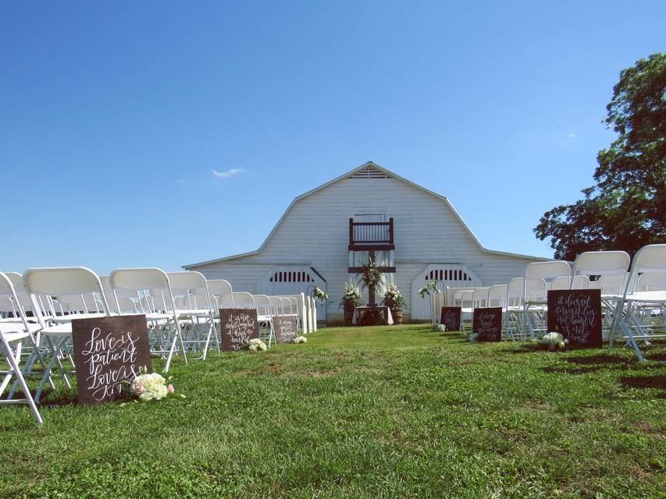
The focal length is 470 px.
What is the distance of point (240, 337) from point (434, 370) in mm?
3887

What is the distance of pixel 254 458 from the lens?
209 cm

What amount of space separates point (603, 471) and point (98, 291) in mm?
3196

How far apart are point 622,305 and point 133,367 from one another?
14.7ft

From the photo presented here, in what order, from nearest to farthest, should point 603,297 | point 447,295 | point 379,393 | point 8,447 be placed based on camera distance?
point 8,447 < point 379,393 < point 603,297 < point 447,295

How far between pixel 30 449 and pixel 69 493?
0.62 m

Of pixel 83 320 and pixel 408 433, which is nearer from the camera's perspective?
pixel 408 433

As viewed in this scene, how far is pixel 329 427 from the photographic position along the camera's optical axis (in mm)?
2473

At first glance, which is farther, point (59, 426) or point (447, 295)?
point (447, 295)

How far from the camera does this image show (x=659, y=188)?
24.4 meters

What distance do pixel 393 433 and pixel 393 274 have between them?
67.9 ft

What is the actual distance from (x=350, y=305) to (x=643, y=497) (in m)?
19.0

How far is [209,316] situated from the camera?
6469mm

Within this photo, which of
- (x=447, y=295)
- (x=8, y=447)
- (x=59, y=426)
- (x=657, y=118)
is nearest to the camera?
(x=8, y=447)

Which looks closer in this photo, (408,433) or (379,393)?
(408,433)

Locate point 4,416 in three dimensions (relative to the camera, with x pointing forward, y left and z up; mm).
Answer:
(2920, 2074, -1057)

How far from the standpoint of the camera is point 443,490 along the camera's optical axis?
179cm

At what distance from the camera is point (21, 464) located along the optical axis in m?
2.10

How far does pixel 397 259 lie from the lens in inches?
916

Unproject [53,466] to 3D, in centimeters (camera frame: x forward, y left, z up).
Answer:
(204, 123, -96)

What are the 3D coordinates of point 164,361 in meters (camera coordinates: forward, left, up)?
(5.55, 2.01, -1.34)

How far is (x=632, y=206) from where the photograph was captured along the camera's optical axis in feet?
79.6

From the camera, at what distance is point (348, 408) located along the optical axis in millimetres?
2821
